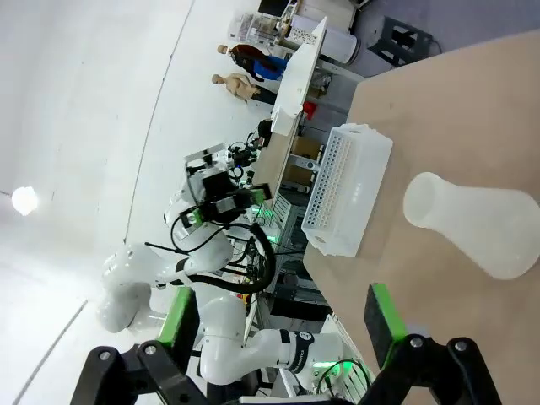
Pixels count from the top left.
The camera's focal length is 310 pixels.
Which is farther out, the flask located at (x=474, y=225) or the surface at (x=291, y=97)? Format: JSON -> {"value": "surface at (x=291, y=97)"}
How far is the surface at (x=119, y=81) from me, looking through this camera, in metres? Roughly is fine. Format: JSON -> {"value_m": 4.0}
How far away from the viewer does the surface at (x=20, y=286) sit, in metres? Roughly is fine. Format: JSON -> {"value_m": 3.1}
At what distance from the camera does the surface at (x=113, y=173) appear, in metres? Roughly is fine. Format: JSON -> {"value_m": 4.3}
